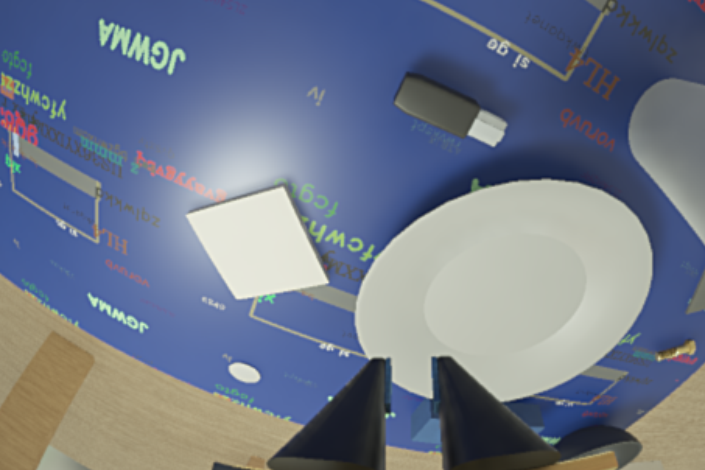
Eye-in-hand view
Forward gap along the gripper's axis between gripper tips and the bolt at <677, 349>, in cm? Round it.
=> 8cm forward.
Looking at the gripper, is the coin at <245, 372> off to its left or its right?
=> Hmm, left.
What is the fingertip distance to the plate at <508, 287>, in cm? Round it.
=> Approximately 11cm.
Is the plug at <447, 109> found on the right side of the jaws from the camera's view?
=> yes
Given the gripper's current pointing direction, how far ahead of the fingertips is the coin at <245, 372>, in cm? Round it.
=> 8cm in the pointing direction.
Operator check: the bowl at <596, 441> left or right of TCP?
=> Looks like right.
